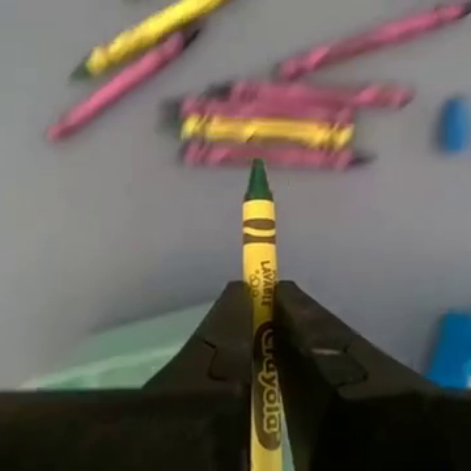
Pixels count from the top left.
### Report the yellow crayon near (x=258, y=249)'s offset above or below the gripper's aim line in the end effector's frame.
up 0.7in

